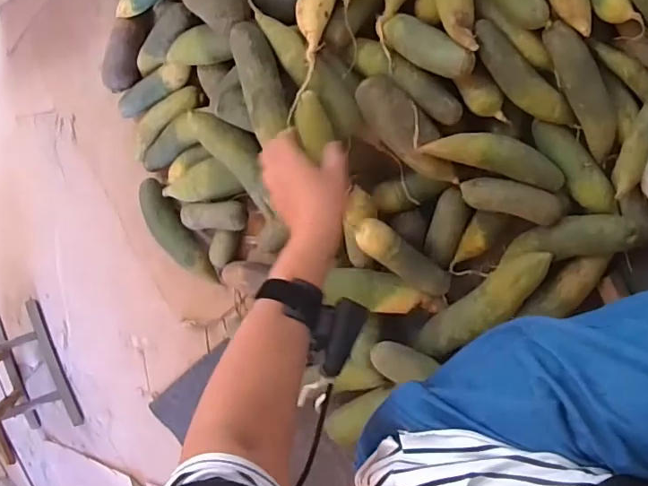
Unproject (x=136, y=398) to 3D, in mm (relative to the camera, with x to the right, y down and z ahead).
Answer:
(-406, 323, 1075)

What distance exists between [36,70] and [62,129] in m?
0.183

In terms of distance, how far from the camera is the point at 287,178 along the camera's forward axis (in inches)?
20.93

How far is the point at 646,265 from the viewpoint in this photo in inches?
26.94

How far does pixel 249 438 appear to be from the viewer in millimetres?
362

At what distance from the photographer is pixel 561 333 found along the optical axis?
1.216 feet

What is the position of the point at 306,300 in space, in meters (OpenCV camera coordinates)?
(-0.016, 0.047, 0.452)

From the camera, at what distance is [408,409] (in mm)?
419

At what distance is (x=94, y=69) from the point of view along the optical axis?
99.4 cm

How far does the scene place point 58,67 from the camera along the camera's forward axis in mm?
1049

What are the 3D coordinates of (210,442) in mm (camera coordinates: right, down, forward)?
(-85, 136, 359)

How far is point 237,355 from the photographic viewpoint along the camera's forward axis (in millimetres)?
393

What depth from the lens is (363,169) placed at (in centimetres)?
78.1
